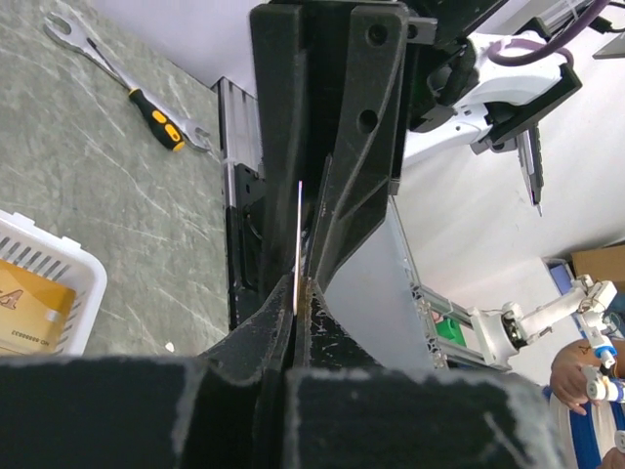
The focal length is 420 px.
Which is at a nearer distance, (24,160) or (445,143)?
(24,160)

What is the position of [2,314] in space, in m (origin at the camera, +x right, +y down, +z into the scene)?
(-0.213, 0.055, 0.289)

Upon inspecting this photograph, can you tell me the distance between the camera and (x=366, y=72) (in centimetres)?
16.6

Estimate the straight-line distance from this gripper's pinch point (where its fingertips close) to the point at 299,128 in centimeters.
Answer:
6.8

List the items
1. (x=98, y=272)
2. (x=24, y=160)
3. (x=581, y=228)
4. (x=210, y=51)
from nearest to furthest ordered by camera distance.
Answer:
1. (x=98, y=272)
2. (x=24, y=160)
3. (x=210, y=51)
4. (x=581, y=228)

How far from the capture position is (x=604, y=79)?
1.132m

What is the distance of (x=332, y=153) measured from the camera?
0.603 ft

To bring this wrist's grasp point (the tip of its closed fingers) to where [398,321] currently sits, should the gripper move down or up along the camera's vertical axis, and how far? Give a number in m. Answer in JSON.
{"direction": "down", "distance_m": 0.149}

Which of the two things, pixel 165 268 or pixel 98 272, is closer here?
pixel 98 272

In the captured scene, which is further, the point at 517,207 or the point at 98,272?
the point at 517,207

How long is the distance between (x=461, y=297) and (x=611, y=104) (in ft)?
5.032

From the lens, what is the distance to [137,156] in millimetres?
478

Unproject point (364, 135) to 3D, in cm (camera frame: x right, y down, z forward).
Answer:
(2.1, -4.0, 17.1)

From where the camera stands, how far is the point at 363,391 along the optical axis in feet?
0.106

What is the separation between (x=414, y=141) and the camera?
48.1 cm

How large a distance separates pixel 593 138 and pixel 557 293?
45.07 inches

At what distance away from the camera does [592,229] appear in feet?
6.778

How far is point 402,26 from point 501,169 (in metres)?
1.463

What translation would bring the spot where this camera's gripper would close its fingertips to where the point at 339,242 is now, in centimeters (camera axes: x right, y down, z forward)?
(1.6, -1.5, 3.9)

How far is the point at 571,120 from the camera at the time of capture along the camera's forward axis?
4.163 ft

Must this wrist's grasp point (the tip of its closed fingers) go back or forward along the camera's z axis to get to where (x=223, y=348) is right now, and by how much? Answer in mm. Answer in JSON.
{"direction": "back", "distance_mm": 65}

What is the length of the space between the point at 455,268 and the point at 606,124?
106.3 centimetres

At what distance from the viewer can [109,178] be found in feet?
1.424

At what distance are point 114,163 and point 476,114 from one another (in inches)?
16.13

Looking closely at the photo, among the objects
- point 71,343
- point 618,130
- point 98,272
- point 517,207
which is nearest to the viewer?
point 71,343

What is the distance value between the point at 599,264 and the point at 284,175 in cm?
244.7

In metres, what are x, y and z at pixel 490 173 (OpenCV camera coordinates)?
(0.634, -0.217, 1.487)
